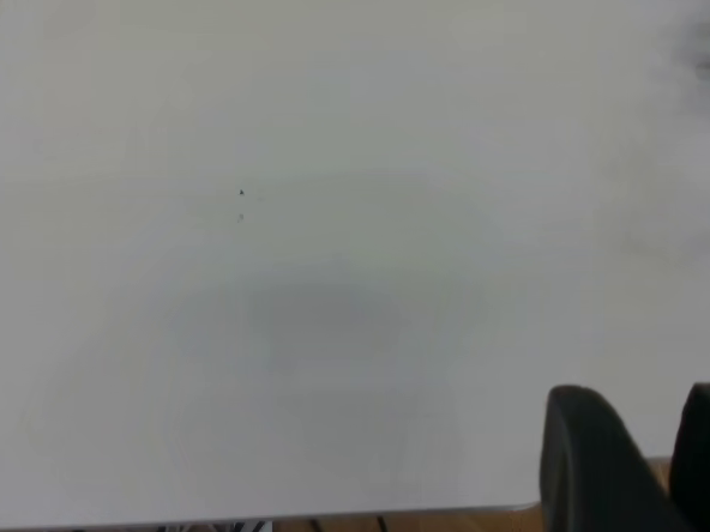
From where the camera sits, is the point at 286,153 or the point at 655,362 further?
the point at 286,153

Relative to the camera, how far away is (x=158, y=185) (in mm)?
542

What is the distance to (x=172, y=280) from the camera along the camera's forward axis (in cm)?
50.8

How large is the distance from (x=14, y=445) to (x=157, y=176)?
8.16 inches

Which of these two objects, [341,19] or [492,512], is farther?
[341,19]

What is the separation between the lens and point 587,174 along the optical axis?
53.9cm

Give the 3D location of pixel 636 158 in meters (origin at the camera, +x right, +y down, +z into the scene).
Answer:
(0.207, -0.079, 0.544)

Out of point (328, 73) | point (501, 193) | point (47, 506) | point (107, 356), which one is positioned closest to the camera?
point (47, 506)

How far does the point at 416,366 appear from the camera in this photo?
477 mm

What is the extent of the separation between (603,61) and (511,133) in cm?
10.3

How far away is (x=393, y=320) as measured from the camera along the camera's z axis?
1.613 ft

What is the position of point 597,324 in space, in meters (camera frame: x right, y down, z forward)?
(0.161, 0.039, 0.488)

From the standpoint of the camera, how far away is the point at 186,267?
20.16 inches

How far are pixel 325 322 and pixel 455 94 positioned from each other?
215 millimetres

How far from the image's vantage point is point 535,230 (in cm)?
51.9

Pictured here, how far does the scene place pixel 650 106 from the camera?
56.5cm

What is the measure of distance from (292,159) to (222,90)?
0.087 metres

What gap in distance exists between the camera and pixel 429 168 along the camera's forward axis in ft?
1.785

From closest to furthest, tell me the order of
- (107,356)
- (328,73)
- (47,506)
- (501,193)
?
1. (47,506)
2. (107,356)
3. (501,193)
4. (328,73)

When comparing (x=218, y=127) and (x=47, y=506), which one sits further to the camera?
(x=218, y=127)

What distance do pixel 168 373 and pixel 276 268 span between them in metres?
0.100

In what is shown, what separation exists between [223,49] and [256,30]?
32mm

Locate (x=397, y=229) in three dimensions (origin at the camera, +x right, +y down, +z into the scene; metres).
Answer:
(0.030, -0.026, 0.522)
